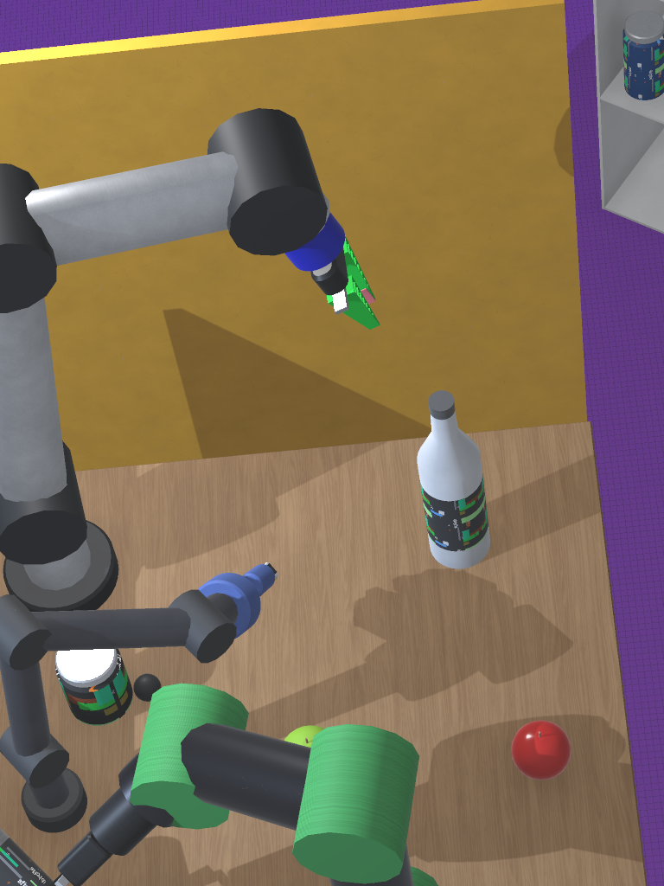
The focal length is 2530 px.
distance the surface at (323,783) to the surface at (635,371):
192 cm
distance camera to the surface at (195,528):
323 cm
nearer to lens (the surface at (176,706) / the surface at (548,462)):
the surface at (176,706)
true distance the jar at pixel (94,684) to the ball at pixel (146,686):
9 cm
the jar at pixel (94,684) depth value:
300 cm
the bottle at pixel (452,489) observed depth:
301 cm
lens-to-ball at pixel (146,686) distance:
307 cm
